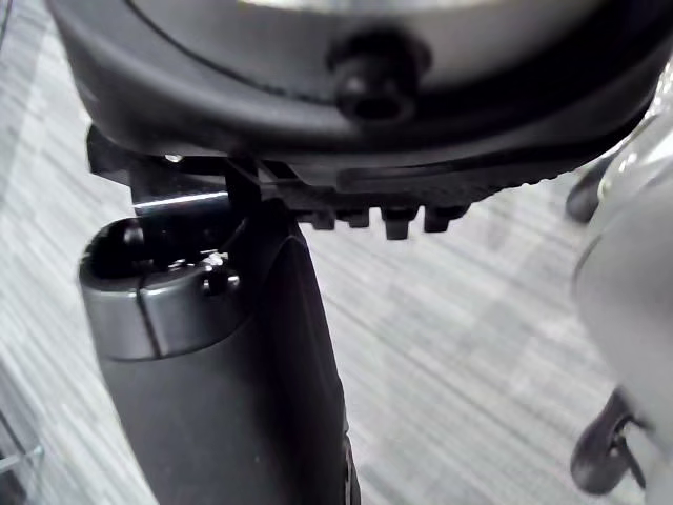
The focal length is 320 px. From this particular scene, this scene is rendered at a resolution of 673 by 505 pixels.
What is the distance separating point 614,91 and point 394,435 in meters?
0.70

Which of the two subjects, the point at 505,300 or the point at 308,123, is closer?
the point at 308,123

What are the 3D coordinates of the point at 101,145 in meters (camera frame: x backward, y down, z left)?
(-0.063, -0.022, 0.048)

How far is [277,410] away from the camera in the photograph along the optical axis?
63mm

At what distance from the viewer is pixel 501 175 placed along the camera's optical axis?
0.217ft

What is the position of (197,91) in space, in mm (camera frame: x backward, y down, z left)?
(-48, -25, 22)

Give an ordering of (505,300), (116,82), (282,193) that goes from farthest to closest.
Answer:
(505,300) → (282,193) → (116,82)

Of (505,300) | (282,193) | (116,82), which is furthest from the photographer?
(505,300)

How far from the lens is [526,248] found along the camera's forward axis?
0.53 metres

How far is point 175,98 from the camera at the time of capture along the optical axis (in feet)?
0.16

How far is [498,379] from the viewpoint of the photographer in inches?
21.97

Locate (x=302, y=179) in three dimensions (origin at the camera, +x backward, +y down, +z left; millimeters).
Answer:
(-65, -16, 9)

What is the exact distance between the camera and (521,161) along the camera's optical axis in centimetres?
6.2

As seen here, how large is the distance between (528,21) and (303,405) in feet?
0.26

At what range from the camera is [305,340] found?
7.5 cm

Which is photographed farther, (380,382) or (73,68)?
(380,382)

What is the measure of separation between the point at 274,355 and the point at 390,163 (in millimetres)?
43

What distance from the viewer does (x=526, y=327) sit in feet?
1.77

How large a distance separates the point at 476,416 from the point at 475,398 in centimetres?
3.3

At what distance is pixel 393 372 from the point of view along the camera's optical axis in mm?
628

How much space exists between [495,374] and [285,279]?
1.974 feet

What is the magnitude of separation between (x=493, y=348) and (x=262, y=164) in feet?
1.97

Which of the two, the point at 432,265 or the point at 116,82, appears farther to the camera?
the point at 432,265
